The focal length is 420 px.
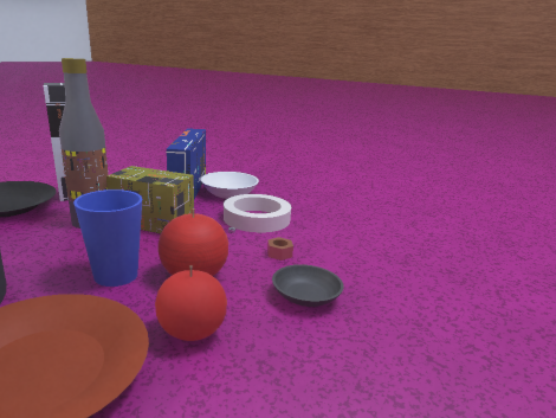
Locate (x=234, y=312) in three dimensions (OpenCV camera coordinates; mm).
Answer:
(-46, 108, 431)

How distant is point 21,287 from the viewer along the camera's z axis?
43.8 cm

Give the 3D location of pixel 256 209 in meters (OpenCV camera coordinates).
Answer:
(-0.038, 0.000, 0.712)

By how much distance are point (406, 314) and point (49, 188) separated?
599mm

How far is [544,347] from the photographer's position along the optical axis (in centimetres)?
42.2

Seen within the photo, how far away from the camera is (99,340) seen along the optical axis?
36.2cm

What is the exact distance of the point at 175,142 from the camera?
0.711 meters

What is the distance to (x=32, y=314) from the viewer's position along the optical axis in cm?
37.6

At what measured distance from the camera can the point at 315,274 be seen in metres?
0.496

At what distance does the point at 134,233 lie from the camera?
0.447 metres

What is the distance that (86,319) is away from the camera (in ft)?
1.251

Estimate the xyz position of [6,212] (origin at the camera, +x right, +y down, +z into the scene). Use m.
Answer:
(-0.406, 0.005, 0.592)

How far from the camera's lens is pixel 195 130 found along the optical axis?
820 millimetres
